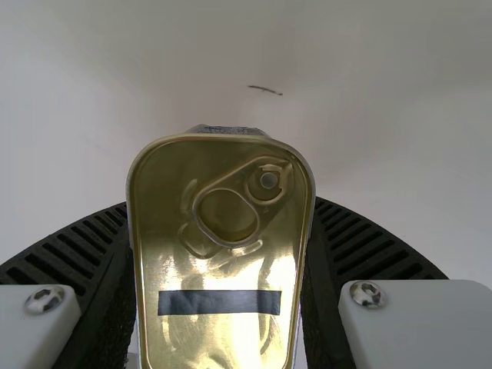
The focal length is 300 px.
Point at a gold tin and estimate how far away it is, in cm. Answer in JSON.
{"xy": [221, 204], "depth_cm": 8.7}
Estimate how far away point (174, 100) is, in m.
0.205
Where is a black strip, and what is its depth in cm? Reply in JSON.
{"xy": [185, 301], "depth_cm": 9.2}
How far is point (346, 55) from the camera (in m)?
0.187
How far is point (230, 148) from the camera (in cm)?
8.3
